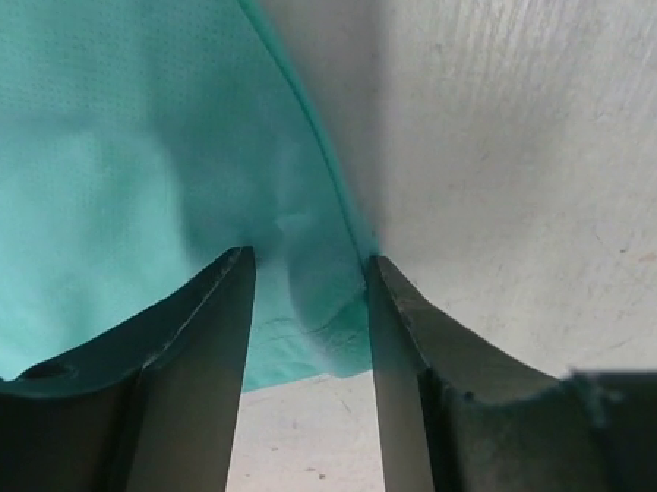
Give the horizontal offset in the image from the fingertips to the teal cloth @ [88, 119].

Left: 47 millimetres.

